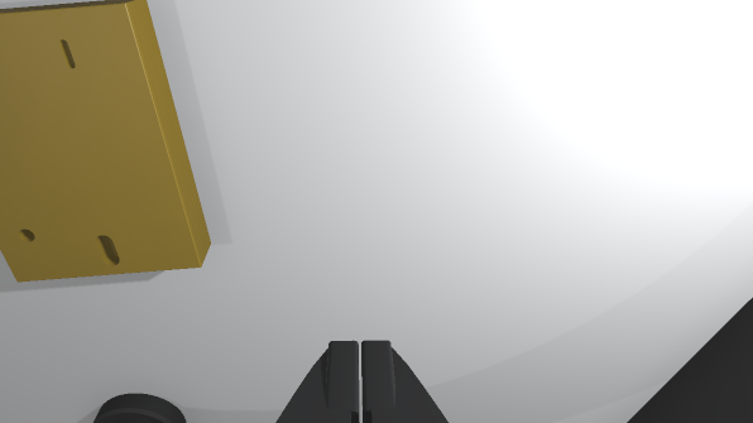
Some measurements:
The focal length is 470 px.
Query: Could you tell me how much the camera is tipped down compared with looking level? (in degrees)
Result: About 59°.
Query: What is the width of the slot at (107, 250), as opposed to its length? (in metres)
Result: About 0.012 m.
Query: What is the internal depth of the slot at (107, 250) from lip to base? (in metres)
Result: About 0.009 m.
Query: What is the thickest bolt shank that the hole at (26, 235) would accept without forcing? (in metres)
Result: About 0.011 m.
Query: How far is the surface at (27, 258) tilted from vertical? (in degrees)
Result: About 90°.
